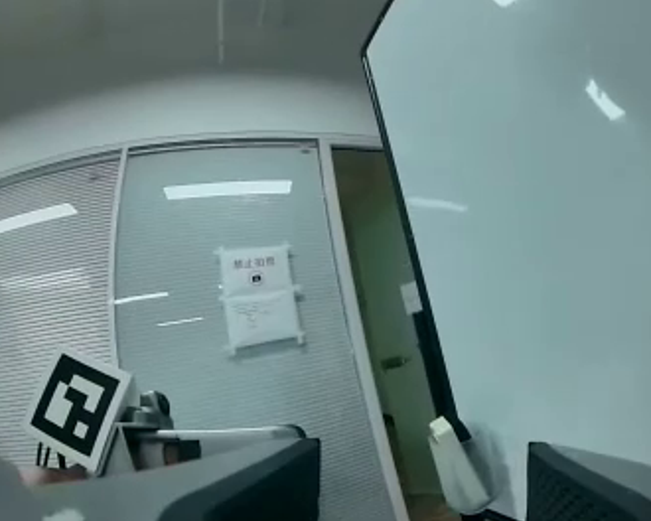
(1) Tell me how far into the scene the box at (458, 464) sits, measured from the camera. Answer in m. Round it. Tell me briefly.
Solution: Estimated at 0.3 m.
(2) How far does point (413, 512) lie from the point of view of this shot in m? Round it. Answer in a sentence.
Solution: I'd estimate 1.3 m.
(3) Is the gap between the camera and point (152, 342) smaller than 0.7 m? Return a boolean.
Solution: false
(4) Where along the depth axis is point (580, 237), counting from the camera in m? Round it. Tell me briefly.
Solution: About 0.2 m.
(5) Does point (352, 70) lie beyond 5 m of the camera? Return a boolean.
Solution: false
